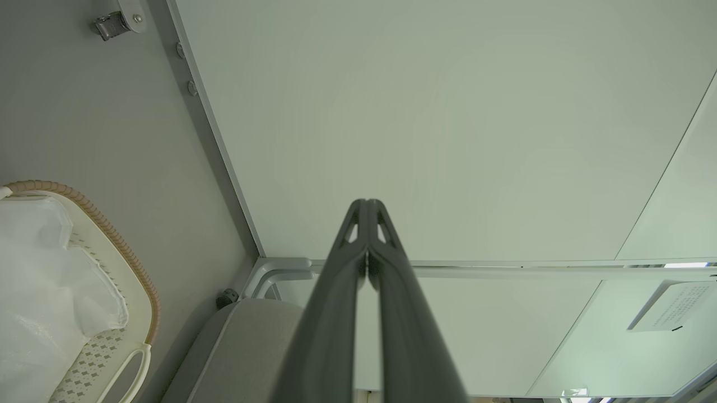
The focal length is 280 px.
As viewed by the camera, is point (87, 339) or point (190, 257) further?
point (190, 257)

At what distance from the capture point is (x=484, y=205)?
0.745m

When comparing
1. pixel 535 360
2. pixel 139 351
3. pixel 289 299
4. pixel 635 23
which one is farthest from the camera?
pixel 535 360

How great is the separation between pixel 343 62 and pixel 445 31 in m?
0.209

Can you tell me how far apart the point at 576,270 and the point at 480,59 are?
738 millimetres

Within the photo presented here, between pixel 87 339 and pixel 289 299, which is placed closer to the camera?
pixel 87 339

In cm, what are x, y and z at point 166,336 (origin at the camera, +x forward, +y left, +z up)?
(60.5, 44.3, -33.1)

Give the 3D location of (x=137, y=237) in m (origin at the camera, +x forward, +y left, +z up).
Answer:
(0.538, 0.449, -0.092)

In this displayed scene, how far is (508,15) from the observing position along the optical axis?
1.617 feet

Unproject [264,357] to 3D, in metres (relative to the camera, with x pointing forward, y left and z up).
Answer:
(0.584, 0.208, -0.359)

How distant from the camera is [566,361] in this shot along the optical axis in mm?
1158

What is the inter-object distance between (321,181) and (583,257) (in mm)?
825

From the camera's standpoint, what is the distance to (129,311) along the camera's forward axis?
0.404 m

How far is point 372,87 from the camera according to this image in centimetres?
59.8

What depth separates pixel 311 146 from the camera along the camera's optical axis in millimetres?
693

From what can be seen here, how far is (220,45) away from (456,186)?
641 mm

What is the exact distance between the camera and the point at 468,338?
112.6 centimetres

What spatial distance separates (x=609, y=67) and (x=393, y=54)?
1.404 ft

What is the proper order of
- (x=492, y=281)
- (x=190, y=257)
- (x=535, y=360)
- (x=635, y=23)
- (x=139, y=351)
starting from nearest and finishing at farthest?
(x=139, y=351) → (x=635, y=23) → (x=190, y=257) → (x=492, y=281) → (x=535, y=360)

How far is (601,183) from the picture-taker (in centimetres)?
66.5

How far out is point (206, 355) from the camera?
23.49 inches

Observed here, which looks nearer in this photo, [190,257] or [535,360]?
[190,257]

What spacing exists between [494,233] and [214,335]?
0.788 m
